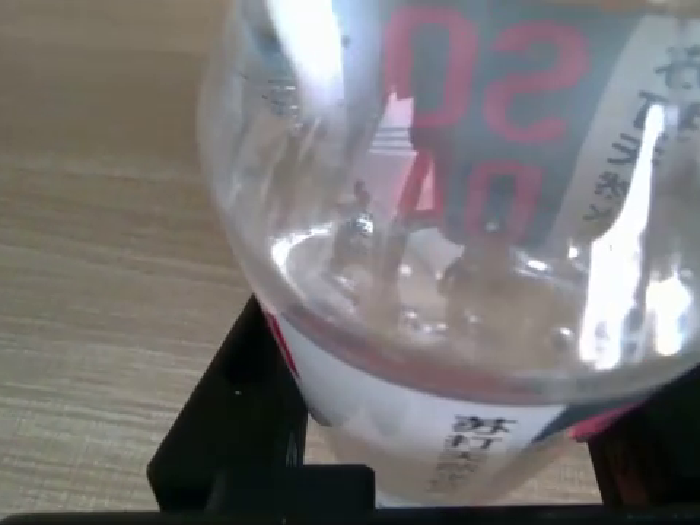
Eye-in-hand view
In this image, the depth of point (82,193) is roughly 10.4 in.
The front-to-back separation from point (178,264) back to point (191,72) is 2.8 in.
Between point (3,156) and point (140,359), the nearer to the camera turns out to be point (140,359).
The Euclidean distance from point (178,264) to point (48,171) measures 4.0 in.
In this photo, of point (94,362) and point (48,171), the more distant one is point (48,171).
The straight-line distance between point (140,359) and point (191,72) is 7.4 in.
